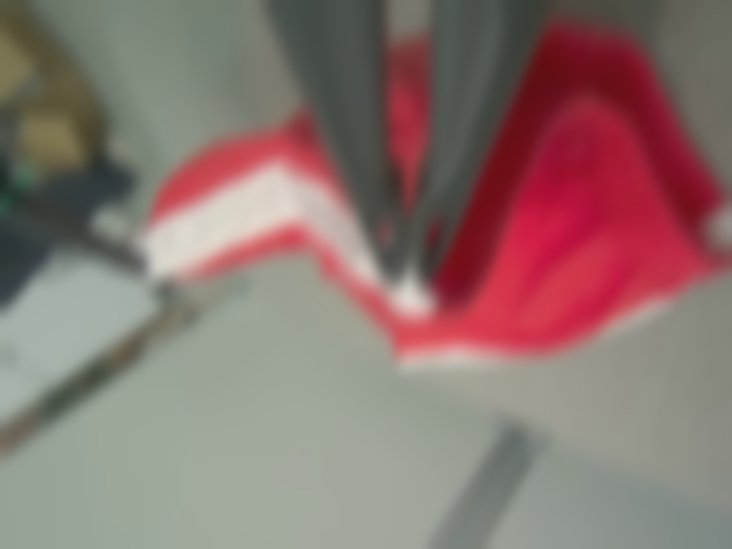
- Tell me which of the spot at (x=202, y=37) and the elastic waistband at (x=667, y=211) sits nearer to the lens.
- The elastic waistband at (x=667, y=211).
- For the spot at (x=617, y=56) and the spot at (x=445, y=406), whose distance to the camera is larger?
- The spot at (x=445, y=406).
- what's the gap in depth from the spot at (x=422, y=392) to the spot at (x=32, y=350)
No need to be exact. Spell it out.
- Two hundred forty-two centimetres.
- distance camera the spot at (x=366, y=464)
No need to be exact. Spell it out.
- Seventy-two centimetres.
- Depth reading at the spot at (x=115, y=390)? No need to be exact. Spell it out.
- One hundred fifteen centimetres.
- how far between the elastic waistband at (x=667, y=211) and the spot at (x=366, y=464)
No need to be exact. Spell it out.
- Seventy centimetres.
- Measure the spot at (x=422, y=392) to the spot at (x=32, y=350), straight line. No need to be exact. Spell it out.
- Three hundred fifty-eight centimetres.
